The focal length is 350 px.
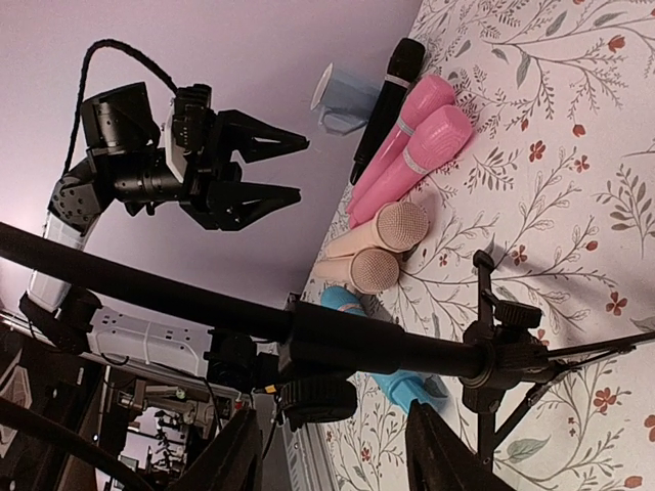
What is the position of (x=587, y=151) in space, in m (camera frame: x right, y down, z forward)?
(0.166, -0.059, 0.175)

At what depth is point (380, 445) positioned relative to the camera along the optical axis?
28.8cm

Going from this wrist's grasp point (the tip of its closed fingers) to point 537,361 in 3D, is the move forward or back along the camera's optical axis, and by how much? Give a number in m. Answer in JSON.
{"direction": "forward", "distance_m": 0.025}

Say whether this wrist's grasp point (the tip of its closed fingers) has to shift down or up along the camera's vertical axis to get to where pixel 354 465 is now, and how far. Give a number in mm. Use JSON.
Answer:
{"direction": "down", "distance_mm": 178}

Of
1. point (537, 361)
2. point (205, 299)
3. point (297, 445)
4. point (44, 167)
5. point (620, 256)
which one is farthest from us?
point (44, 167)

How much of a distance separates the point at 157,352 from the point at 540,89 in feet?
1.825

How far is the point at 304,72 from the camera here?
1.942ft

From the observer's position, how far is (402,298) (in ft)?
1.118

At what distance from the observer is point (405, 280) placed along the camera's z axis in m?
0.345

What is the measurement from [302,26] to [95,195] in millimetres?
476

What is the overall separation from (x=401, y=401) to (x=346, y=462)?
0.148 metres

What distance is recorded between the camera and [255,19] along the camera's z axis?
538 mm

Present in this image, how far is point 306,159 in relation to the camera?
25.57 inches

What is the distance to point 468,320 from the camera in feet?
0.803

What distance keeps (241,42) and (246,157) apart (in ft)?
1.156

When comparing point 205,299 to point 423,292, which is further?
point 423,292

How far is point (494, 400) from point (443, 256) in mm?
179

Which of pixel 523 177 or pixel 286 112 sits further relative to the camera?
pixel 286 112

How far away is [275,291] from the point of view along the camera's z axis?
736mm

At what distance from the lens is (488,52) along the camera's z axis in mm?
301

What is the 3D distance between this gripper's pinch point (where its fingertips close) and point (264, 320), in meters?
0.036

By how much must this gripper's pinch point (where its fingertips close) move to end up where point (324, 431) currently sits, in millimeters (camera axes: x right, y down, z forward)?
(-6, 184, 304)

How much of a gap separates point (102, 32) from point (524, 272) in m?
0.745

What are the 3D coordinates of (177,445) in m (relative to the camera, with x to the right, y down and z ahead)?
(-1.692, 2.259, 3.207)

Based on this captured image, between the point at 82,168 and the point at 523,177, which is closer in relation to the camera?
the point at 523,177

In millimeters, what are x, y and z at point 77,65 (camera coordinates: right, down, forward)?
(-480, -340, 486)

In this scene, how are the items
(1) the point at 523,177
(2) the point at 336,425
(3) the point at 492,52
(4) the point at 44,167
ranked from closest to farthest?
(1) the point at 523,177 < (3) the point at 492,52 < (2) the point at 336,425 < (4) the point at 44,167
